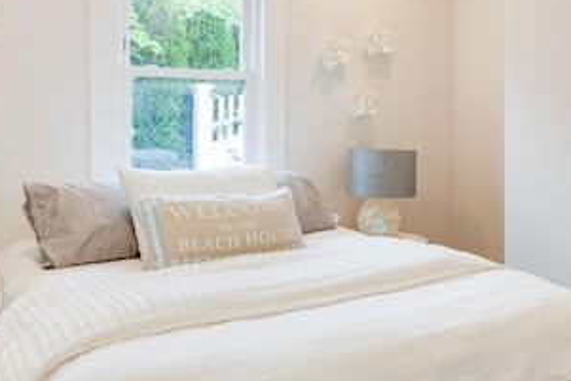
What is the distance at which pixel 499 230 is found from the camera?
4.07 m

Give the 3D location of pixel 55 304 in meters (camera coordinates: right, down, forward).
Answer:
(-0.64, 0.32, 2.05)

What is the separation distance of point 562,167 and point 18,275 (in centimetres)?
239

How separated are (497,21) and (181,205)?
7.94 feet

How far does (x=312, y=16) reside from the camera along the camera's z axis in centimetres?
381

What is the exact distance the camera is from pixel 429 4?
4192 millimetres

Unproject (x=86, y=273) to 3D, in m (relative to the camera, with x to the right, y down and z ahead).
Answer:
(-0.68, 0.28, 2.46)

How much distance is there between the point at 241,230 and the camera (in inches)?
105

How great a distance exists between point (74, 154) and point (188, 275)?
128 cm

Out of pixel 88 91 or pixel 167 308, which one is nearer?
pixel 167 308

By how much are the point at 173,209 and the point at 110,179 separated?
87 cm

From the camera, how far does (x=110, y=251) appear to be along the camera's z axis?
2759 millimetres

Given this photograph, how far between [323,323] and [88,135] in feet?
6.32

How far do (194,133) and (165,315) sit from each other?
75.7 inches

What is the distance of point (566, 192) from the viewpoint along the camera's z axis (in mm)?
3103

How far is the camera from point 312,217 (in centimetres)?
321

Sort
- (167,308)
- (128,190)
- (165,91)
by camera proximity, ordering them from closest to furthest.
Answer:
(167,308), (128,190), (165,91)

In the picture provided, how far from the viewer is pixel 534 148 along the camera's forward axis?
3263mm

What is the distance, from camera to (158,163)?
356 centimetres

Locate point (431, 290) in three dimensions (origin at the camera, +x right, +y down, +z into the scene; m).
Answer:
(0.47, 0.32, 2.15)

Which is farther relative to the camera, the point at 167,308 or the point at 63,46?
the point at 63,46

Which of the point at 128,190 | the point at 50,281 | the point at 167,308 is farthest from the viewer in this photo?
the point at 128,190

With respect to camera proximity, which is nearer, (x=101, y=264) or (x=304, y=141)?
(x=101, y=264)
